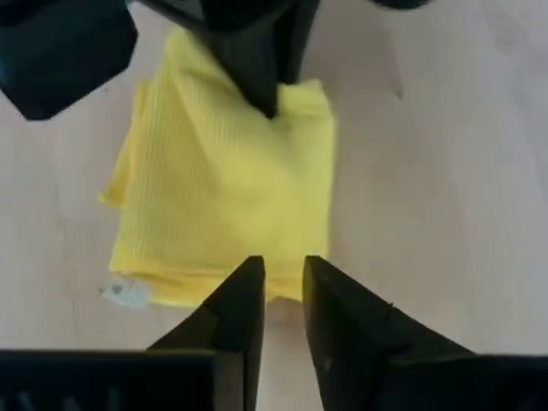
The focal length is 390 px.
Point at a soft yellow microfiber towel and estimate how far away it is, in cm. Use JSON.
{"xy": [221, 188], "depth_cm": 18.4}
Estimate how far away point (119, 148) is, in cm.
21.1
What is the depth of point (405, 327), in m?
0.065
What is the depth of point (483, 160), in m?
0.180
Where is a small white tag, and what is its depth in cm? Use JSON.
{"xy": [127, 292], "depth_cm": 19.2}
